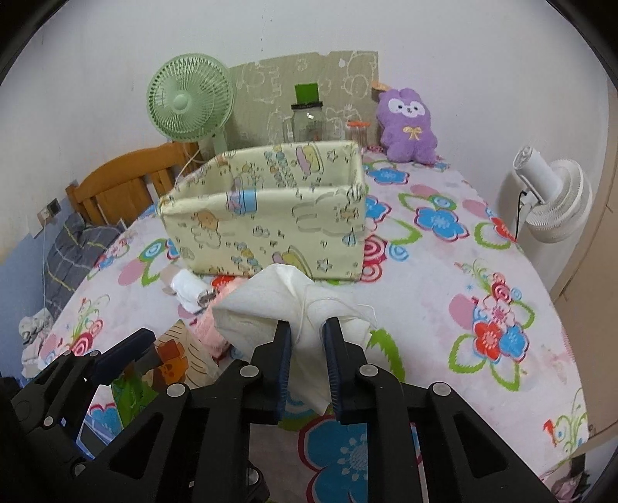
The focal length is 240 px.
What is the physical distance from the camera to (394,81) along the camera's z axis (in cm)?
45.8

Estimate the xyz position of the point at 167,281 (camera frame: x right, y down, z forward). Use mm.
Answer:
(-165, 20, 246)

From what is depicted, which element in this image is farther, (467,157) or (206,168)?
(467,157)

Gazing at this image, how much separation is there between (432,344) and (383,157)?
0.472 m

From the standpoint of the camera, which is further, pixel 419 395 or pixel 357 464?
pixel 357 464

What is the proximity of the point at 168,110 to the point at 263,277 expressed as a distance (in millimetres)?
490

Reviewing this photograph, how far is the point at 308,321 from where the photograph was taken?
12.3 centimetres

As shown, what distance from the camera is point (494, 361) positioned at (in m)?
0.142

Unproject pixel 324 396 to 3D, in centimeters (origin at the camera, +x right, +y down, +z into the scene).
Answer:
(1.0, 7.8, 12.7)

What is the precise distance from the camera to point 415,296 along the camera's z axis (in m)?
0.208

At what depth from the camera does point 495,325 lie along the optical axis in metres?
0.164

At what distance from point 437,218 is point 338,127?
436mm

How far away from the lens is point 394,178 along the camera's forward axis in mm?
408

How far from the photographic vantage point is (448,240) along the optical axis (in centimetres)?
26.2

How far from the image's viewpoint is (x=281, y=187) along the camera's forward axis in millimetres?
323

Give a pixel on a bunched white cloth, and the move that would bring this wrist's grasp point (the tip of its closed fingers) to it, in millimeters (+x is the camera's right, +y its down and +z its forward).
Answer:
[267, 306], offset (-22, -15, -9)

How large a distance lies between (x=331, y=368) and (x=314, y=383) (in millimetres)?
49
